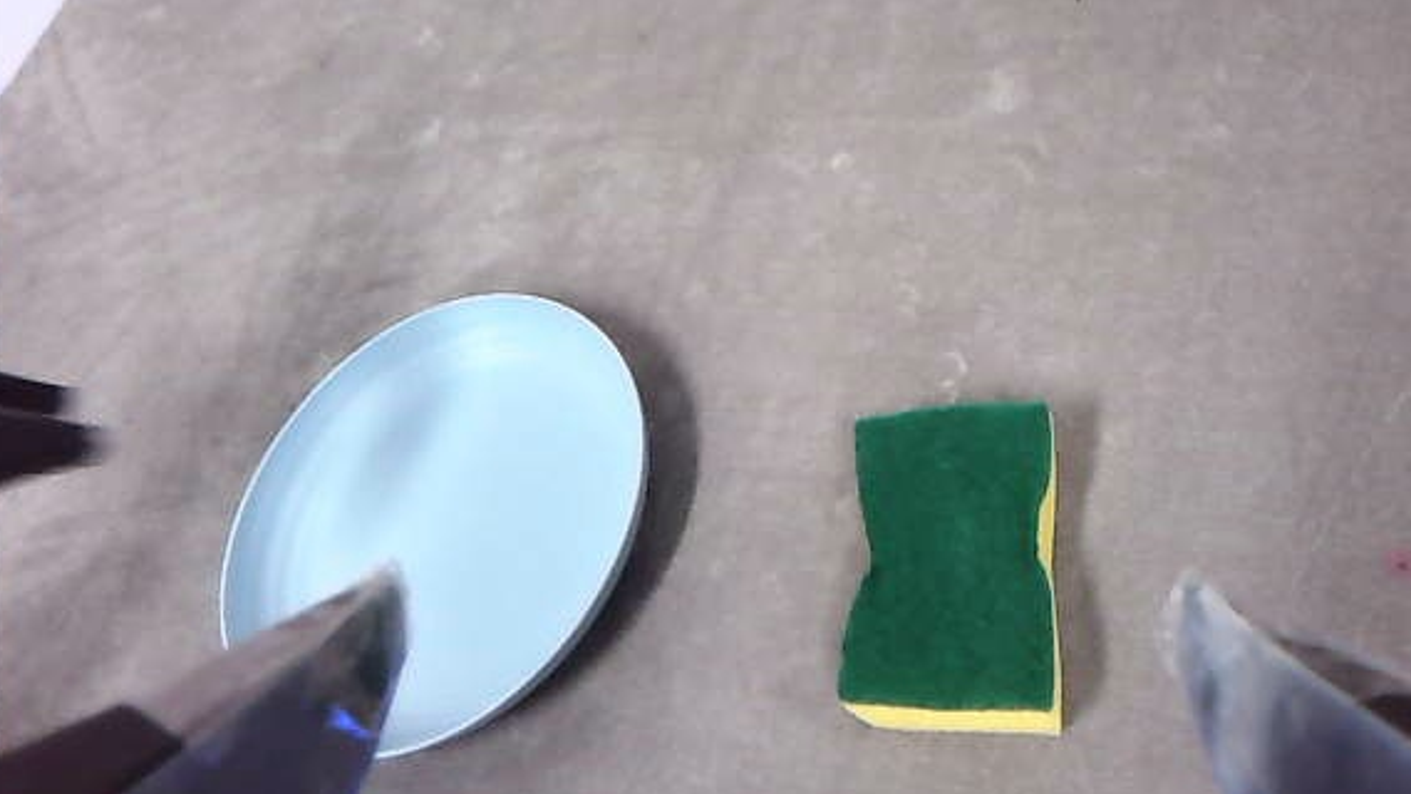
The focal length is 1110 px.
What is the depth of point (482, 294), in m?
0.528
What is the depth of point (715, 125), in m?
0.522
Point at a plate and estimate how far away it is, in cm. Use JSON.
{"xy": [440, 517], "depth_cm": 46.6}
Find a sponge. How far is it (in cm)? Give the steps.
Pixel: (955, 566)
Edge pixels: (950, 405), (950, 730)
Apparent size = 730 - 405 = 325 px
Actual size ≈ 10.3 cm
Depth = focal length * actual size / apparent size = 1110 * 10.3 / 325 = 35.2 cm
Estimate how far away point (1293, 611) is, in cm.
33.6
